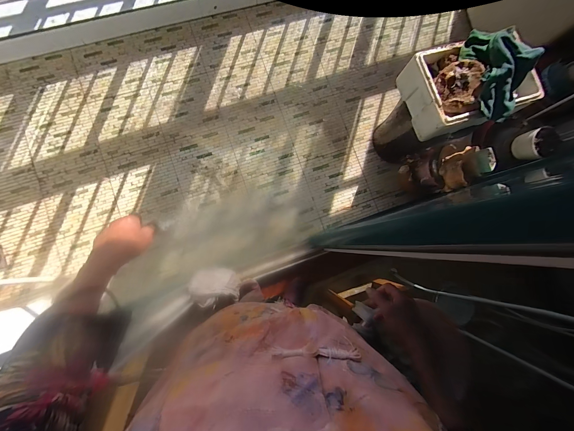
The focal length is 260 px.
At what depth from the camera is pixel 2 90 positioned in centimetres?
126.1

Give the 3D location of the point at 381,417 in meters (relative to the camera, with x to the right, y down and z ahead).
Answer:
(0.064, 0.137, 0.177)

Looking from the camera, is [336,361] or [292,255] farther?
[292,255]

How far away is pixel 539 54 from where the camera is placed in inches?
31.59

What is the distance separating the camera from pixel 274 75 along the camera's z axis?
1390mm

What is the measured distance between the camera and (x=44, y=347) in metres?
0.283

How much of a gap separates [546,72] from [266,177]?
131.0 centimetres

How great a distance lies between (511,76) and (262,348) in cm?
108.6

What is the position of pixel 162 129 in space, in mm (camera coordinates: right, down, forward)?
(-614, -423, 1291)

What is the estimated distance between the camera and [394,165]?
1.356 meters

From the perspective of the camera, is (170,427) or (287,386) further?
(287,386)

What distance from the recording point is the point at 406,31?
1.491 m

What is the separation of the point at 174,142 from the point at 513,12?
74.69 inches

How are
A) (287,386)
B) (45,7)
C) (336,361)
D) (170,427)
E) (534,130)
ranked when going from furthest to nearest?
(45,7)
(534,130)
(336,361)
(287,386)
(170,427)

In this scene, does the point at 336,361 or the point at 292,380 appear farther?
the point at 336,361

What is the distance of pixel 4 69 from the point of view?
1.266 metres

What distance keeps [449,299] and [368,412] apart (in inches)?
45.82

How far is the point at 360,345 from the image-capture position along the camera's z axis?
0.272 meters

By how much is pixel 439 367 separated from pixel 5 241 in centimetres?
186.1

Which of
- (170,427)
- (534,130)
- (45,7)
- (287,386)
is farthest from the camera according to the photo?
(45,7)

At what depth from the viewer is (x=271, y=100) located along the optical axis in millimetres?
1376

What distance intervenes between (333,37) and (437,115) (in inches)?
36.91

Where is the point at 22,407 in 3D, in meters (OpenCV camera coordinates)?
(-0.248, 0.180, 0.245)
